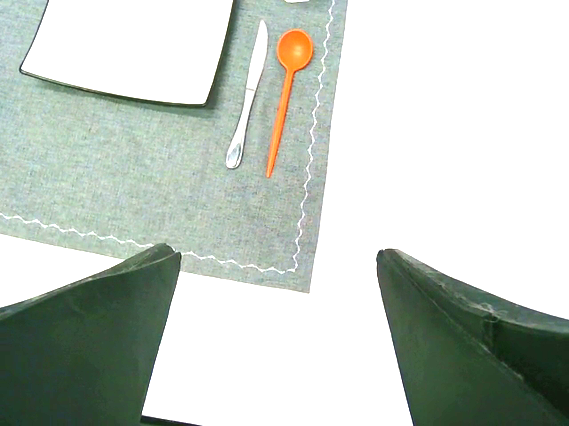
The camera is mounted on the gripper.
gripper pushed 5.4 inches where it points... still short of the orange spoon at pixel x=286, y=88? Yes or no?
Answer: yes
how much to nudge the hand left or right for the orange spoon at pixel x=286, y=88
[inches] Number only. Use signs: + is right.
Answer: +0.3
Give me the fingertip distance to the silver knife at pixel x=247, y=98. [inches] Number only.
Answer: 11.9
